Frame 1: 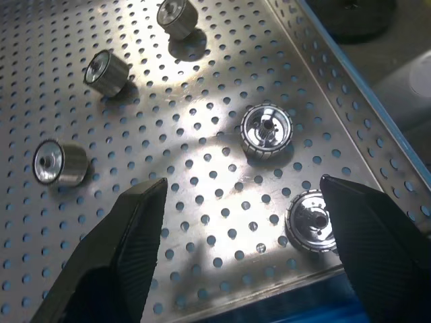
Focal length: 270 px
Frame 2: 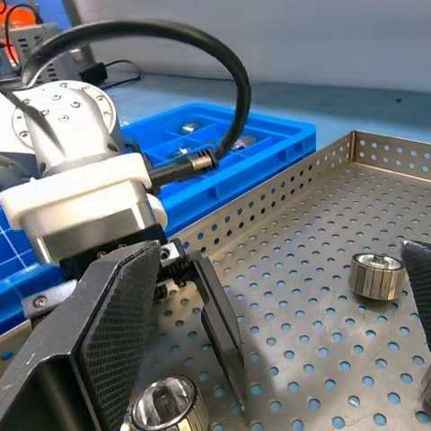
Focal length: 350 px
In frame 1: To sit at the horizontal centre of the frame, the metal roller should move right.
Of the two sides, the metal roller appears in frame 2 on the right.
